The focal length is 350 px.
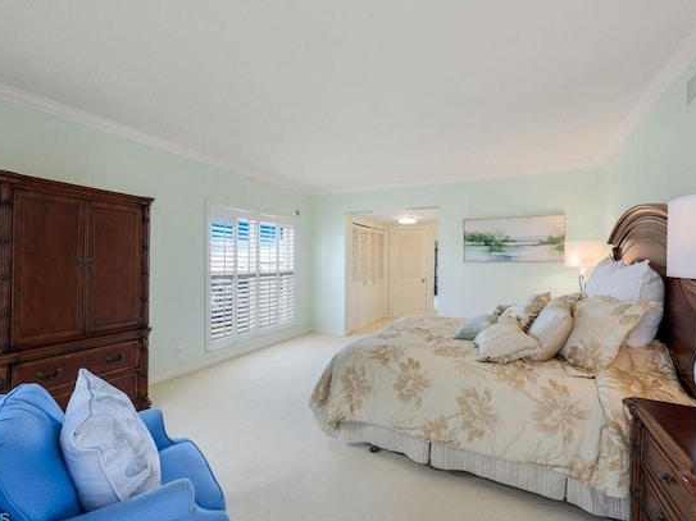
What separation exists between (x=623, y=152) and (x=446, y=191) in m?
2.05

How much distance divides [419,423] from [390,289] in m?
5.91

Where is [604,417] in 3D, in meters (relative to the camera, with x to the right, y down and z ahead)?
(1.22, 0.75, 1.73)

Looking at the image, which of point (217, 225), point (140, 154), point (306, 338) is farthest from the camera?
point (306, 338)

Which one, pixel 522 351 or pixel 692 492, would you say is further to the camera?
pixel 522 351

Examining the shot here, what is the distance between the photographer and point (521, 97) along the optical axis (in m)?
2.65

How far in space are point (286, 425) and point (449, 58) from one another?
9.14ft

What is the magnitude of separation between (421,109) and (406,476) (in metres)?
2.61

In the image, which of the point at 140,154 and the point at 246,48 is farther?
the point at 140,154

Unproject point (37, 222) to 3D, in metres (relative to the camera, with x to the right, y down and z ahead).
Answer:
(-2.04, -0.25, 2.20)

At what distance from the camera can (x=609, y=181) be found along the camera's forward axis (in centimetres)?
396

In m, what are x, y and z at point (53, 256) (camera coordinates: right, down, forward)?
(-2.01, -0.03, 2.29)

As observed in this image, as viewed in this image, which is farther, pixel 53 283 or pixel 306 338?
pixel 306 338

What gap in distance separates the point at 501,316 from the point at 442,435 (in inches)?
41.0

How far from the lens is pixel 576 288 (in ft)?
14.6

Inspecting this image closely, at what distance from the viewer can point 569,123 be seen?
3171 millimetres

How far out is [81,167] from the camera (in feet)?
9.56

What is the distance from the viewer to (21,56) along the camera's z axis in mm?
2053

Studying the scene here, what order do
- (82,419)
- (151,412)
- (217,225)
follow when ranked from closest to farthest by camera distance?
(82,419), (151,412), (217,225)

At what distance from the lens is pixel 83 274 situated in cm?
247

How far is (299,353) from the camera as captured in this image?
15.4 feet

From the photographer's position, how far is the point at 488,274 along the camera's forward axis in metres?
4.82

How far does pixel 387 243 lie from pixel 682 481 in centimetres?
695
